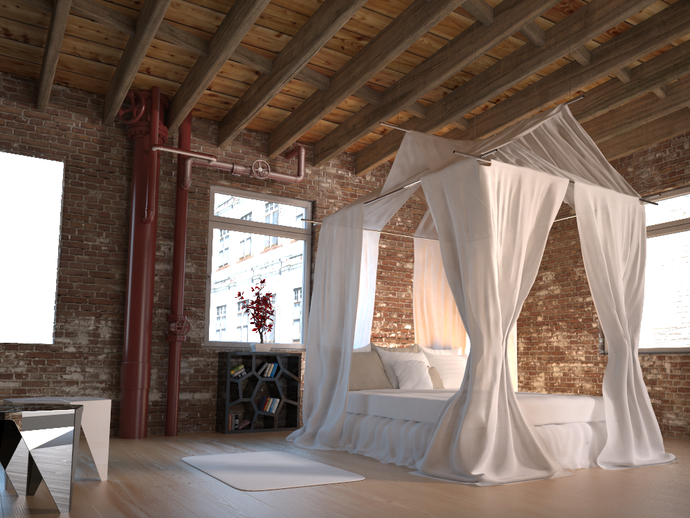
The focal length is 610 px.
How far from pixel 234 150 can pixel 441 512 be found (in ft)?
16.7

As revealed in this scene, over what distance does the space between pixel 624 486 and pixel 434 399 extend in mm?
1341

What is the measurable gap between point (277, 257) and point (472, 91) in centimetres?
283

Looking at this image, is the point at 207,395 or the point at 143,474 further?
the point at 207,395

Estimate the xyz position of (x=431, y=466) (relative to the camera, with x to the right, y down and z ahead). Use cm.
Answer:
(57, 134, 384)

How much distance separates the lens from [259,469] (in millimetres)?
4033

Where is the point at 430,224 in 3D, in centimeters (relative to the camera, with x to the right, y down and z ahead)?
(89, -36, 639)

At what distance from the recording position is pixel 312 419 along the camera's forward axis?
5.33 meters

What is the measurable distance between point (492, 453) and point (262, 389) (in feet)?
11.7

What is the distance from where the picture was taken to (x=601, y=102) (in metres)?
6.05

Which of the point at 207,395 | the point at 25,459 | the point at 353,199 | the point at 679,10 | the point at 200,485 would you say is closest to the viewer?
the point at 25,459

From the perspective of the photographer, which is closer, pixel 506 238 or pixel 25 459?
pixel 25 459

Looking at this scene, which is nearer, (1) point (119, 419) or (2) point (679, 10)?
(2) point (679, 10)

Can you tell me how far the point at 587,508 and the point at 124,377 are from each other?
14.4 feet

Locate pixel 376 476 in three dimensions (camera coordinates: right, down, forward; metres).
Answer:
(0.21, 1.40, 3.83)

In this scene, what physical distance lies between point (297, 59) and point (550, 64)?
2.12 metres

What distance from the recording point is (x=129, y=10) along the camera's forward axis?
198 inches

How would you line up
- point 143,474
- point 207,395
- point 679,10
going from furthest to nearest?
point 207,395 > point 679,10 > point 143,474

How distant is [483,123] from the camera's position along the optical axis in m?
6.66

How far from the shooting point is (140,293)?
5971 mm

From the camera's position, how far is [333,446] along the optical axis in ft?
16.5

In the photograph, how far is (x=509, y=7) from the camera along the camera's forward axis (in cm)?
479

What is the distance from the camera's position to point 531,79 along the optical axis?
19.7 ft
